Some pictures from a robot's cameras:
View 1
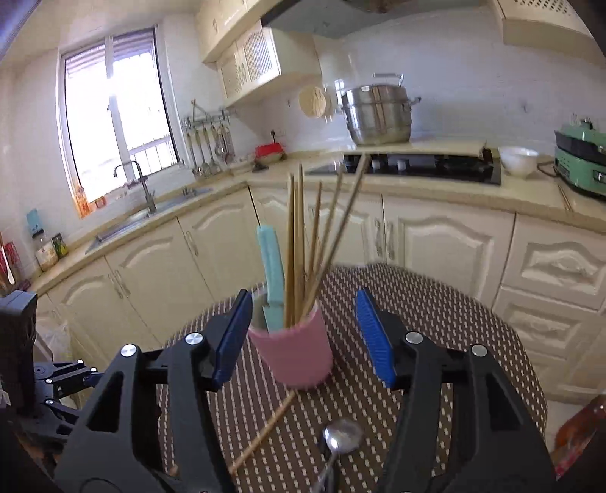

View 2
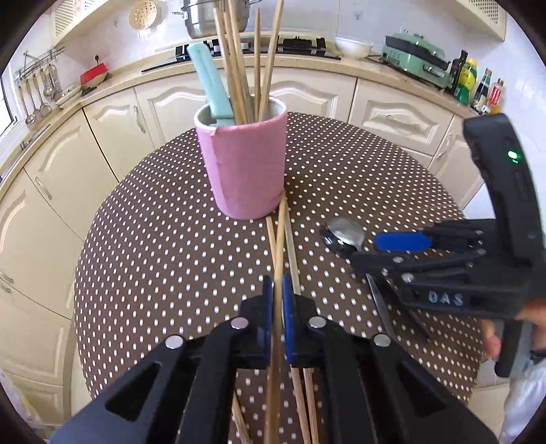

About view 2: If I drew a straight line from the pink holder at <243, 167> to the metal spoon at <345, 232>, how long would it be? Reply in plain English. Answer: Just about 0.109 meters.
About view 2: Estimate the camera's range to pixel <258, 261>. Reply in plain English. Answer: It's roughly 0.196 meters from the lens.
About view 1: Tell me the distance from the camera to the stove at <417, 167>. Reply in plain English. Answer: 0.689 meters or so.
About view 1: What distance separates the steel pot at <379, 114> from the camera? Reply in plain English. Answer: Approximately 0.732 meters.
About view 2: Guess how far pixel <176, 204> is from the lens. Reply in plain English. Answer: It's about 0.234 meters away.
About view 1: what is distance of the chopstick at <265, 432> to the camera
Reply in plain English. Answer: 0.196 meters from the camera.
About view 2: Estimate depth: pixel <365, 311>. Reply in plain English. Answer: 0.166 meters, roughly.
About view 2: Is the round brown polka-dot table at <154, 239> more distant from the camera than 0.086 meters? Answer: Yes
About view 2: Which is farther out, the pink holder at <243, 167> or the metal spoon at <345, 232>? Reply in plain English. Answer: The metal spoon is deeper.
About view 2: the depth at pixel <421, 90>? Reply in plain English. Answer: The depth is 0.435 meters.
